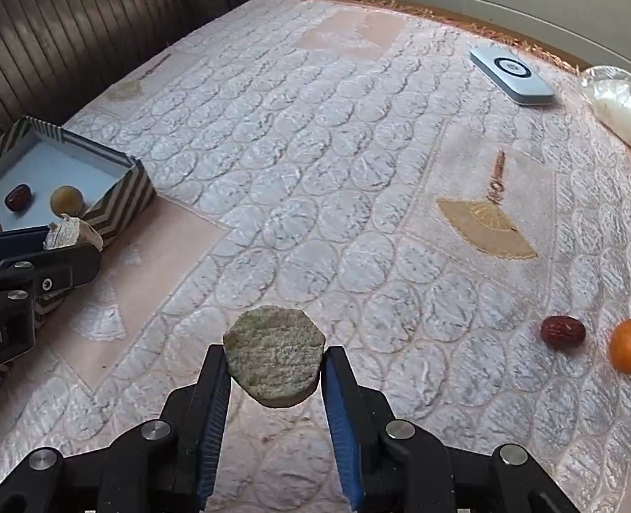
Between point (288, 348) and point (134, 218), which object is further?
point (134, 218)

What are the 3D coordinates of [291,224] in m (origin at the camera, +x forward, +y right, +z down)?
(0.238, -0.015, -0.020)

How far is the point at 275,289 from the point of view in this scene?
215 mm

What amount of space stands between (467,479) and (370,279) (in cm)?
15.3

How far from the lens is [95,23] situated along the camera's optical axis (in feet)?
1.347

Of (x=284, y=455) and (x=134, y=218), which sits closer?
(x=284, y=455)

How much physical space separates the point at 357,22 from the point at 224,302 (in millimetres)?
400

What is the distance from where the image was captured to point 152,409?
0.578 ft

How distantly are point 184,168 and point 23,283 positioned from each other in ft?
0.624

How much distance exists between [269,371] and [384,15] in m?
0.491

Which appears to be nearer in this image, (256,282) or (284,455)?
(284,455)

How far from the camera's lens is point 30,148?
31.9 cm

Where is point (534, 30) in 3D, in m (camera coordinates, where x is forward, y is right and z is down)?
(0.500, 0.400, -0.392)

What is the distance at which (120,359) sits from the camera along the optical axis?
0.630 ft

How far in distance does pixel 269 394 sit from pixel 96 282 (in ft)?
0.575

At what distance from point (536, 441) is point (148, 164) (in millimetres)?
333

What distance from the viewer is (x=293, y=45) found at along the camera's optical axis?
1.276 feet

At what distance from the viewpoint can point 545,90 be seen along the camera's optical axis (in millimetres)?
303

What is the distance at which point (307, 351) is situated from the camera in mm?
114

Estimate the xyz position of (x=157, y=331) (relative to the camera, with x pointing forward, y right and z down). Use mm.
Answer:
(202, -90, 43)

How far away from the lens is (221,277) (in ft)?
0.723

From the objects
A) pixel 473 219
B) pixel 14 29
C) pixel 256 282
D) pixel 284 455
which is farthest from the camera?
pixel 14 29

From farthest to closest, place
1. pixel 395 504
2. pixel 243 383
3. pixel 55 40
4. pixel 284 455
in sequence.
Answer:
1. pixel 55 40
2. pixel 284 455
3. pixel 243 383
4. pixel 395 504
